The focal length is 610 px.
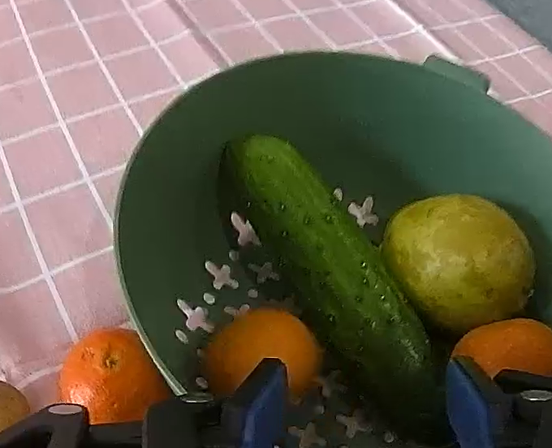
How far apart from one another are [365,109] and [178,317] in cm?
12.7

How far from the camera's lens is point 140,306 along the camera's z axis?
7.17 inches

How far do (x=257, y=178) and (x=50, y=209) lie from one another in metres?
0.112

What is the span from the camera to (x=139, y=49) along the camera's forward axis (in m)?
0.371

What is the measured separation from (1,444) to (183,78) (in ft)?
0.977

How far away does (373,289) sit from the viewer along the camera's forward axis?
0.754 ft

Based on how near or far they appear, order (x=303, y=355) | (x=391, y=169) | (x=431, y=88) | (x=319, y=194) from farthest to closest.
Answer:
(x=391, y=169) → (x=431, y=88) → (x=319, y=194) → (x=303, y=355)

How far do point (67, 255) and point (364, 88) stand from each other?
157 millimetres

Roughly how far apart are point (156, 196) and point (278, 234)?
0.051 meters

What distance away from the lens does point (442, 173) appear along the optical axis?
0.288 meters

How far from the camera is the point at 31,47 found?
362 mm

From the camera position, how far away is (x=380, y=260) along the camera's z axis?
0.240m

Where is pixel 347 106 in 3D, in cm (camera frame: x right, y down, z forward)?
(3.2, -5.4, 27.6)

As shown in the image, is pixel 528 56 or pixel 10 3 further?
pixel 528 56

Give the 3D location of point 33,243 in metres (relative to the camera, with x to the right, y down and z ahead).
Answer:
(-0.116, 0.009, 0.272)

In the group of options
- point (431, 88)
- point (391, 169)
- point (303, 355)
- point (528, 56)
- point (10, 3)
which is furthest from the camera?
point (528, 56)

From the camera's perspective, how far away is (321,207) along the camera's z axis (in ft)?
0.785

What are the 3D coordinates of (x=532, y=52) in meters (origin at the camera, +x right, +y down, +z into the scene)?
(0.205, -0.142, 0.449)

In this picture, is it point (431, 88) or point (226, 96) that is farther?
point (431, 88)

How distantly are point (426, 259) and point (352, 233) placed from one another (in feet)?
0.103

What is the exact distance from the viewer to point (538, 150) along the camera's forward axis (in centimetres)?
25.1

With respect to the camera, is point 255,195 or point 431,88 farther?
point 431,88

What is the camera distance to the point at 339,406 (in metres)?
0.243
